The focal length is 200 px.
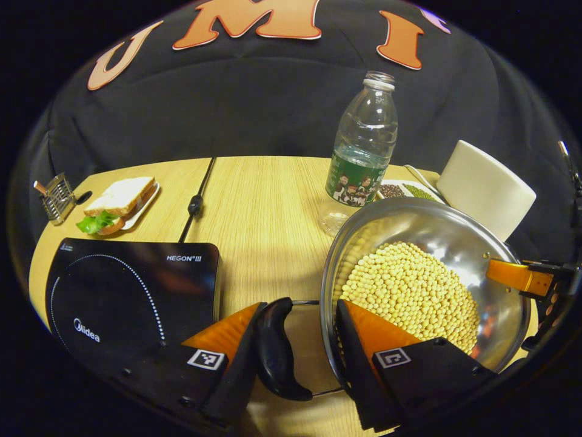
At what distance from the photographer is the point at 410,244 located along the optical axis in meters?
0.18

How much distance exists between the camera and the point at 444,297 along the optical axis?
0.14 m

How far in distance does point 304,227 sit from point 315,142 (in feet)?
1.02

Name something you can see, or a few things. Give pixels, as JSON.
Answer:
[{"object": "black cooktop", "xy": [133, 291]}, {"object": "bottle", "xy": [361, 155]}]

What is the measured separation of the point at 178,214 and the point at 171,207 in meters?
0.03

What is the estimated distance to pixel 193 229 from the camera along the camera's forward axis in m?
0.23

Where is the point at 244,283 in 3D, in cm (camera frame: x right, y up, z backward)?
(-4.8, -7.3, -18.1)

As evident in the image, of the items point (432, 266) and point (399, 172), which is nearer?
point (432, 266)

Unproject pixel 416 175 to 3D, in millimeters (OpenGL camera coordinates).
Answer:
(318, 127, -407)

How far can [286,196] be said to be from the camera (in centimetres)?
28.7

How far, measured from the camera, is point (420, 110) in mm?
375

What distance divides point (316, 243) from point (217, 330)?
0.519ft

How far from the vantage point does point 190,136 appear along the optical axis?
1.306 ft

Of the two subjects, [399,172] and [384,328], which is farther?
[399,172]

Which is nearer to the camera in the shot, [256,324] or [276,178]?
[256,324]

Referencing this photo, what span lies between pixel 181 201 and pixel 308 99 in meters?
0.36

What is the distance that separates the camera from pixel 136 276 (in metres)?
0.13

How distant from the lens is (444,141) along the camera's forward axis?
1.440ft
